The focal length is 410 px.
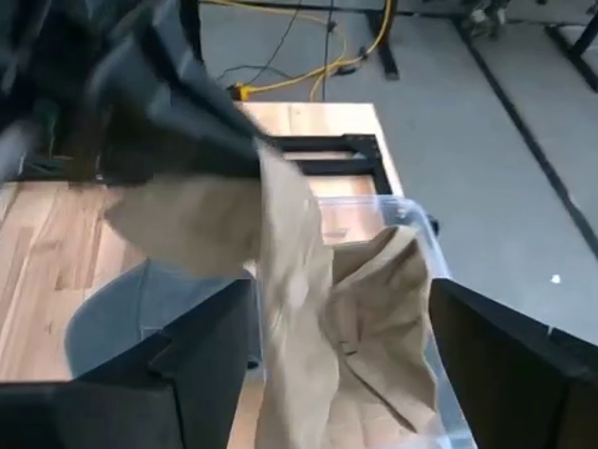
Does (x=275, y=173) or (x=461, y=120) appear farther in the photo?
(x=461, y=120)

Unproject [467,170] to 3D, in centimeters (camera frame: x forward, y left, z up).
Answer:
(194.0, -82.2, 26.4)

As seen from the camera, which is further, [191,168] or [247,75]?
[247,75]

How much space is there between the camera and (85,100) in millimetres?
133

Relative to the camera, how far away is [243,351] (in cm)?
9.5

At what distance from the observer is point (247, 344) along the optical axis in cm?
9.8

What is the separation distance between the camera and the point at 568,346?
0.066 meters

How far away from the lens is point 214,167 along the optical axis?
17.4 cm

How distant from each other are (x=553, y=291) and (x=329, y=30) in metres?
2.015

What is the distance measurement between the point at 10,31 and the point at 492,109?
2.526m

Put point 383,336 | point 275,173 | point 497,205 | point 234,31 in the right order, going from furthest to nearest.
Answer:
point 234,31
point 497,205
point 383,336
point 275,173

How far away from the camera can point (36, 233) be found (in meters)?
0.553

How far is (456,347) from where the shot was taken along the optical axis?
89 millimetres

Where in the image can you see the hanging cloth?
[303, 299]

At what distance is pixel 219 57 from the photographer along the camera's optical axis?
90.20 inches

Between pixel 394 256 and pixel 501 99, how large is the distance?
7.674 ft

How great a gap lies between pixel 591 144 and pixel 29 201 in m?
2.588

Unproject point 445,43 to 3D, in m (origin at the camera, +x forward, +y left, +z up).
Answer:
(2.665, -0.980, 1.214)
